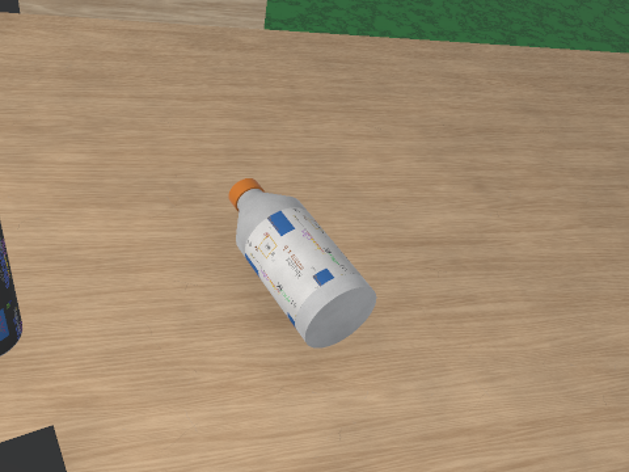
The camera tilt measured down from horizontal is 43°.
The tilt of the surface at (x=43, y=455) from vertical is 90°.
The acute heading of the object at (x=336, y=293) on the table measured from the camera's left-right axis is 58°.
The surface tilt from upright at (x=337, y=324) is 0°.
